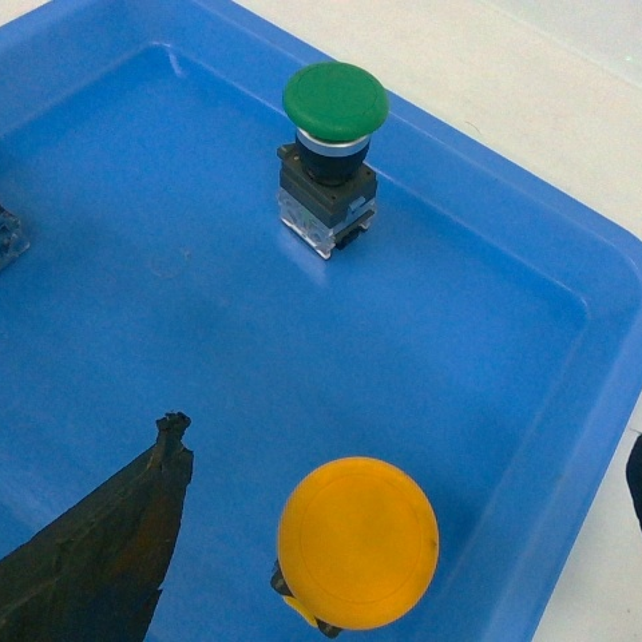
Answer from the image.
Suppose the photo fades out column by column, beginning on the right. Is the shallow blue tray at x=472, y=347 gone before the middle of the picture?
Yes

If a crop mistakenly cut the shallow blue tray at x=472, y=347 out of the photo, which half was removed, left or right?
Right

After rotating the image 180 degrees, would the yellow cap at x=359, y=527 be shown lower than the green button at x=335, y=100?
No

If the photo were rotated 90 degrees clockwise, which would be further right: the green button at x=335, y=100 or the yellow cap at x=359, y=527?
The green button

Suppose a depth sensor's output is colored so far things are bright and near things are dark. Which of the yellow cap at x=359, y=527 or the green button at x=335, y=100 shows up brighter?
The green button

